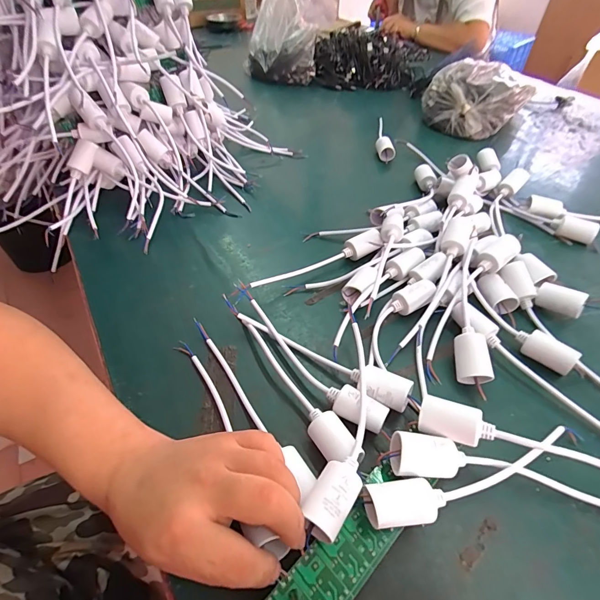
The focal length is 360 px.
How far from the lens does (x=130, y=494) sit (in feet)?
0.76

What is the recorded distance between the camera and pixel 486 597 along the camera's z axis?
0.793 feet

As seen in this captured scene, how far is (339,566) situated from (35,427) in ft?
0.76

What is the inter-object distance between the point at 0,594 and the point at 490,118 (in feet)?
3.07

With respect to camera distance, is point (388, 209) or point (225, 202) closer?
point (388, 209)

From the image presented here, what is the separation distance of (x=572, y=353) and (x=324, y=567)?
11.46 inches

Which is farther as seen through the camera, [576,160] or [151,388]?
[576,160]

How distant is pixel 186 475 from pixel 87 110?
48.1cm

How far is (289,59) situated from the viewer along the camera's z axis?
0.93 meters

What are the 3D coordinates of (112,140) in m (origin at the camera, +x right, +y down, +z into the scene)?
(-0.270, -0.229, 0.523)

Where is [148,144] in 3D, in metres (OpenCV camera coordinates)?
(-0.232, -0.237, 0.556)

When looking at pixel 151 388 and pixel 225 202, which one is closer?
pixel 151 388

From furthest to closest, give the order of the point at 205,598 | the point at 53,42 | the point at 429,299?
the point at 53,42
the point at 429,299
the point at 205,598

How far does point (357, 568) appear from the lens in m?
0.24

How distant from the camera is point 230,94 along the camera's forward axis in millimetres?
757

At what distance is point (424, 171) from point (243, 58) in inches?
30.71

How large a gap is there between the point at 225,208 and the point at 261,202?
6.3cm

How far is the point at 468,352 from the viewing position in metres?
0.34

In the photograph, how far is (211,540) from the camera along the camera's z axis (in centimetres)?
20.0

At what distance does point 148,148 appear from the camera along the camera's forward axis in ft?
1.84

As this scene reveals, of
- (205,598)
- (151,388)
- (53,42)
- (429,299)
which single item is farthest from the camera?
(53,42)

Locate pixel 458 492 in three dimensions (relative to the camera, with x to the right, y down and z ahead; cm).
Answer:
(11.3, 13.7, 25.9)

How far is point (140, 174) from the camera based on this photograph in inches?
21.98
